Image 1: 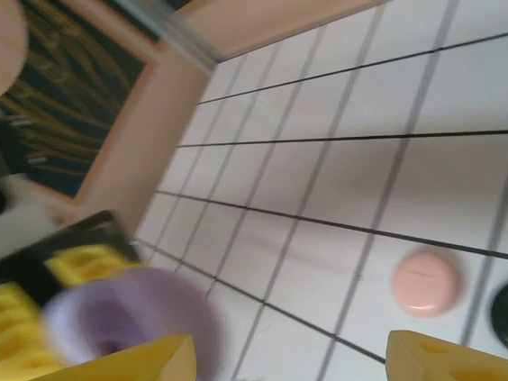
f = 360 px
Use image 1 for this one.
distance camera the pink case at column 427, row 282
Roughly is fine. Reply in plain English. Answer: The camera depth at the pink case at column 427, row 282 is 255 millimetres.
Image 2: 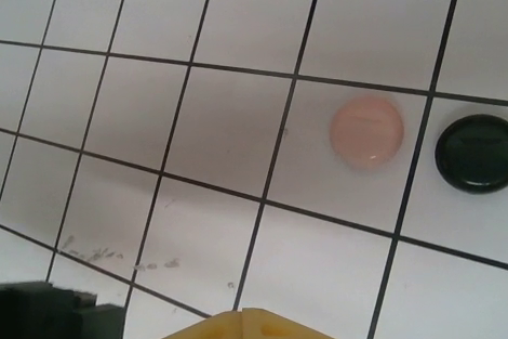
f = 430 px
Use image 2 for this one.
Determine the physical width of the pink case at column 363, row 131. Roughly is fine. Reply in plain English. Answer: The breadth of the pink case at column 363, row 131 is about 50 millimetres.
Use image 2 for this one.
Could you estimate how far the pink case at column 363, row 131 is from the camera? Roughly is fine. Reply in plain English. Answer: From where the picture was taken, the pink case at column 363, row 131 is about 288 millimetres away.
